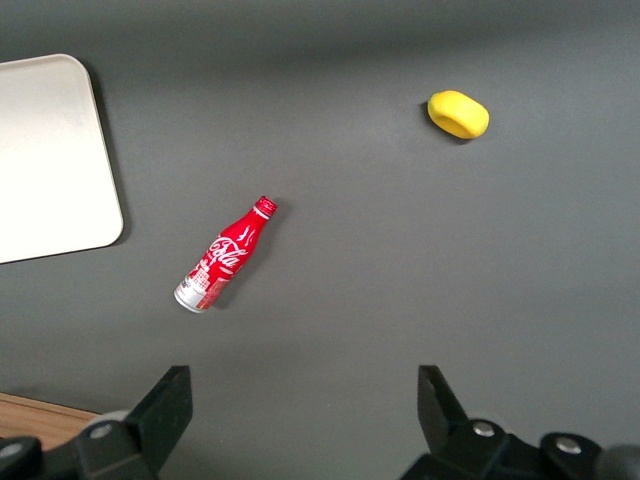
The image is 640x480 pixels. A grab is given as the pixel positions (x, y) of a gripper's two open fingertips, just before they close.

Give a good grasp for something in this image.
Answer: [[452, 85], [457, 147]]

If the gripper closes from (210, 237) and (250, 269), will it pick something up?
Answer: Yes

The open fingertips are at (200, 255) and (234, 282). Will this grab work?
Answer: Yes

